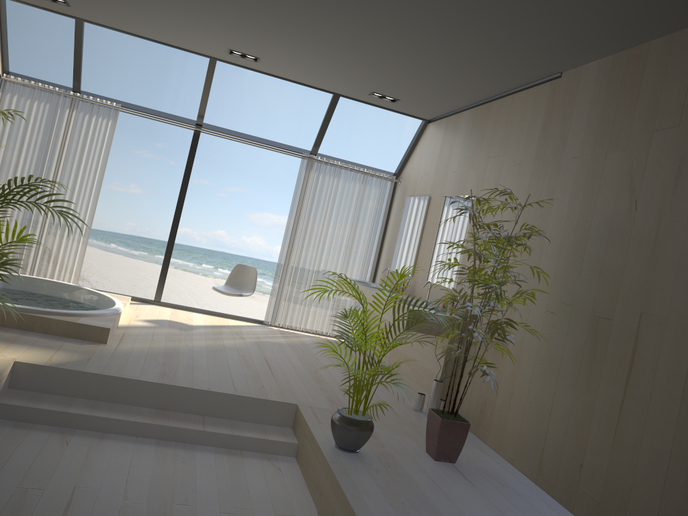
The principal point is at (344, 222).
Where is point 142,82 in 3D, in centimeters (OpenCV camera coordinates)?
(-547, -379, 1617)

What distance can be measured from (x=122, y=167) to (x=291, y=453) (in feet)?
45.3

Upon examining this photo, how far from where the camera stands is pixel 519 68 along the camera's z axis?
4510mm

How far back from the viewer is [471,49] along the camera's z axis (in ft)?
14.2

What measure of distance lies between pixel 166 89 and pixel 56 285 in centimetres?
1156

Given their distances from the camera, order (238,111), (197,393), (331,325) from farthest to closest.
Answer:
1. (238,111)
2. (331,325)
3. (197,393)

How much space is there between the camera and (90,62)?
15.4 m

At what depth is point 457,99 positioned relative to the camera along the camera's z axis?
5723mm

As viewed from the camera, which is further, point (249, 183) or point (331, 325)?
point (249, 183)

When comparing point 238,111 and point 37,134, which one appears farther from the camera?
point 238,111

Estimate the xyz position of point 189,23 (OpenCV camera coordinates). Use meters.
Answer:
(-1.37, -1.76, 5.26)

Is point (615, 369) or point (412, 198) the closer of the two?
point (615, 369)

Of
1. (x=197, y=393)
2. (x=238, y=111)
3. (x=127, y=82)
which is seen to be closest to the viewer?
(x=197, y=393)

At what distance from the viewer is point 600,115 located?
3838 mm

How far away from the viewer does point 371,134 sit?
17.4 meters

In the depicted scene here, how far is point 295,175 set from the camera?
56.8 ft

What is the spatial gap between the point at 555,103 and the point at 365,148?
13.1 metres

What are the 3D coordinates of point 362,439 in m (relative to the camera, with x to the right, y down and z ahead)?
(0.11, 1.24, 3.40)

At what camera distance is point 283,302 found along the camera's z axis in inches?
277

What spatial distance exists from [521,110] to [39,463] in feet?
13.5

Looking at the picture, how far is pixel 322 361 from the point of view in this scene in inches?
227

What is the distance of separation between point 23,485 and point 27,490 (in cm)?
6

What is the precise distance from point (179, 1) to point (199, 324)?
3207 mm
